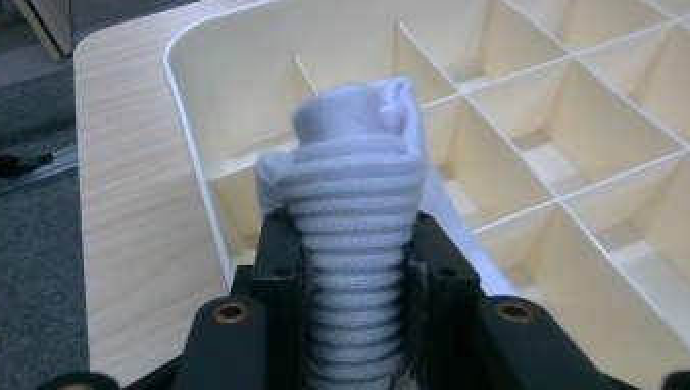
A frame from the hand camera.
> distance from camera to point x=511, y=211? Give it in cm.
19.4 cm
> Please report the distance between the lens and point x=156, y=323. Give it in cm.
19.2 cm
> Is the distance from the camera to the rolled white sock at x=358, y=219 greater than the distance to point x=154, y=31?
no
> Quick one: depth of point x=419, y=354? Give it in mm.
79 mm
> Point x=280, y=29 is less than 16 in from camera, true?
yes
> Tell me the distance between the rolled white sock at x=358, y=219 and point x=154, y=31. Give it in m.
0.313 m
